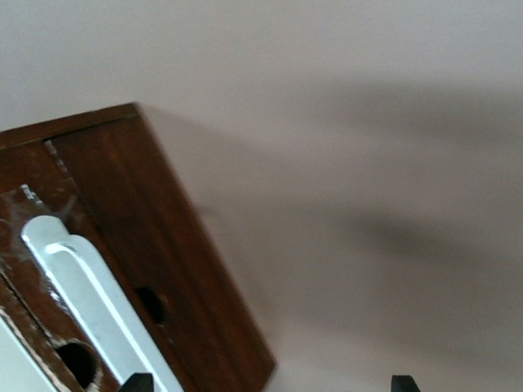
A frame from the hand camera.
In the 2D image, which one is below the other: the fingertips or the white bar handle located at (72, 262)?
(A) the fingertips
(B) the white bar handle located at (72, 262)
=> A
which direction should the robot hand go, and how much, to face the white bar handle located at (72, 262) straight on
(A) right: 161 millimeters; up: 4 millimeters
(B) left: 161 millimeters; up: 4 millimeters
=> B
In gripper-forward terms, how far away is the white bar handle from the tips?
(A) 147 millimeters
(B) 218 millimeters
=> A
